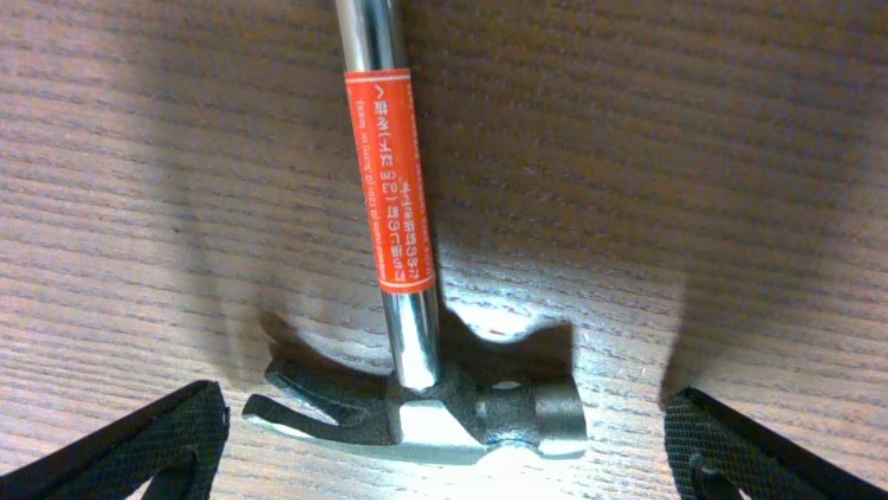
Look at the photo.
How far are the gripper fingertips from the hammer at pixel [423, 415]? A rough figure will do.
Around 1 cm

